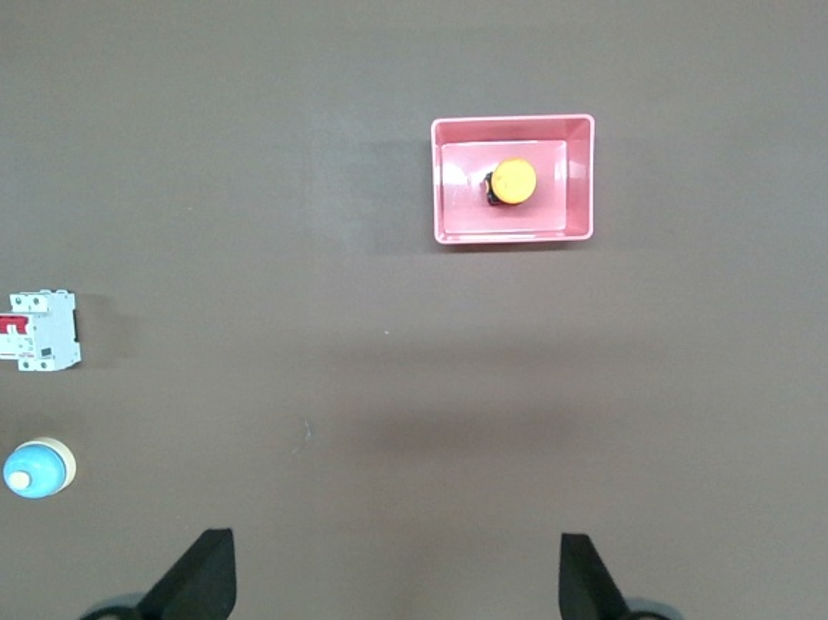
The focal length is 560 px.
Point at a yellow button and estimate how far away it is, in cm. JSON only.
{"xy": [513, 179], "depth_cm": 48.5}
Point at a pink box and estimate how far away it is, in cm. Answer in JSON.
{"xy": [513, 128], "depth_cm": 51.4}
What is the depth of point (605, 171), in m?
0.564
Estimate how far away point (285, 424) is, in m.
0.610
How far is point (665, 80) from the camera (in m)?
0.549
